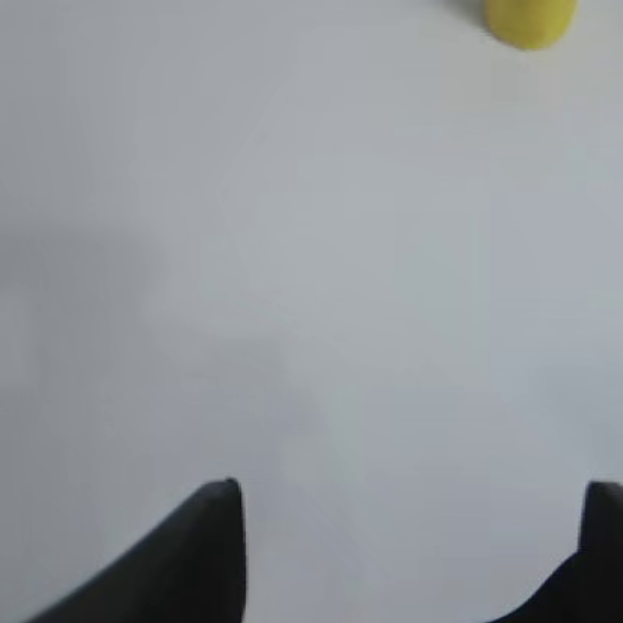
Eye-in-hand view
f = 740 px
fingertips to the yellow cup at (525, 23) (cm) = 32.5
